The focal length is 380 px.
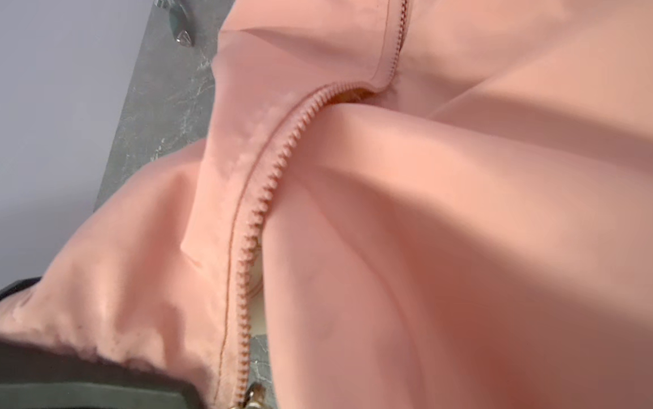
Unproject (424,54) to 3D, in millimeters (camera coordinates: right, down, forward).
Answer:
(52, -73, 203)

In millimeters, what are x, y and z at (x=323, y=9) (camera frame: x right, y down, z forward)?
(-1, -106, 233)

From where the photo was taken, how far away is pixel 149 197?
13.0cm

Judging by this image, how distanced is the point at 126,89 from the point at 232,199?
1.994 feet

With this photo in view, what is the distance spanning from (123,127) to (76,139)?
7.7cm

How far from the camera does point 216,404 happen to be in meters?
0.126

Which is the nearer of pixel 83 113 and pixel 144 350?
pixel 144 350

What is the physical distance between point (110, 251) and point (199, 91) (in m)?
0.355

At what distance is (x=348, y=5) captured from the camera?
22.6 centimetres

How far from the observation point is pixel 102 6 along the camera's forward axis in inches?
23.91

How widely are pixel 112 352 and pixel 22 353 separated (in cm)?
2.9

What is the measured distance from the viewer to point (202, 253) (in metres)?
0.126

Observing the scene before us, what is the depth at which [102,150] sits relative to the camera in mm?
614

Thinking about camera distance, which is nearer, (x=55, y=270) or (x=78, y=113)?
(x=55, y=270)

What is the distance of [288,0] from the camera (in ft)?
0.803

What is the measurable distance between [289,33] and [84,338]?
18.7 cm

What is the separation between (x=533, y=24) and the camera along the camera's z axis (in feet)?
0.528

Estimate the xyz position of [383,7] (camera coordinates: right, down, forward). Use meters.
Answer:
(0.032, -0.101, 0.216)

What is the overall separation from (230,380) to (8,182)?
0.588 metres

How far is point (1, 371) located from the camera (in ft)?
0.390

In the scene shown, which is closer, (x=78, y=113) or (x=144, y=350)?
(x=144, y=350)
